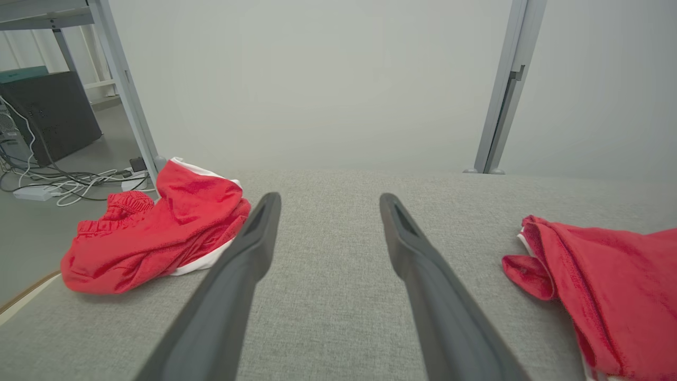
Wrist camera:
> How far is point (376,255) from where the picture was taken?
25.5 centimeters.
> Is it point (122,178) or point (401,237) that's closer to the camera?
Point (401,237) is closer.
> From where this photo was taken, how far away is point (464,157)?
Roughly 69.8 centimeters.
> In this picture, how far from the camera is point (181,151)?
Point (181,151) sits about 82.7 centimeters away.
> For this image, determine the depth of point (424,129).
67.6 centimeters.
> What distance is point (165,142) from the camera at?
Roughly 81.8 centimeters.
